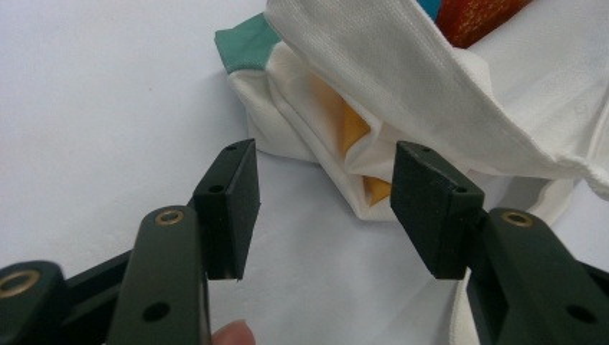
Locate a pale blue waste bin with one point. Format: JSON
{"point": null}
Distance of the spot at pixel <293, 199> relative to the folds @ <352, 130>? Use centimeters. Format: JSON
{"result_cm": 4.8}
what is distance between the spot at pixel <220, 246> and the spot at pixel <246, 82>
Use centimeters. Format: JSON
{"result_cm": 8.7}
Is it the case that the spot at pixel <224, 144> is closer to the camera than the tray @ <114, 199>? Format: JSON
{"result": null}
